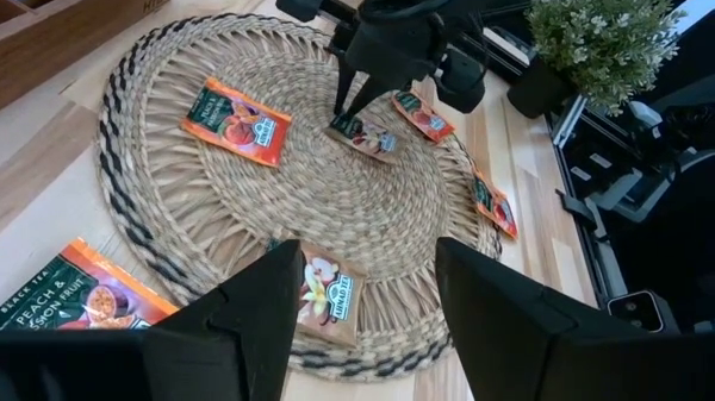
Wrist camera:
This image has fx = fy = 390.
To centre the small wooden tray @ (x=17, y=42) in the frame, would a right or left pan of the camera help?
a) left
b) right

a

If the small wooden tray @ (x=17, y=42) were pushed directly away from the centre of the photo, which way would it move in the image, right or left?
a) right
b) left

b

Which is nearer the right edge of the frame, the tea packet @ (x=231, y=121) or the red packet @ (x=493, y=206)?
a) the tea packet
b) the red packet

b

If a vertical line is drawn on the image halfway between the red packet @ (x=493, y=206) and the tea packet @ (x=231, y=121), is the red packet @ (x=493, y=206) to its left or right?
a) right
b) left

a

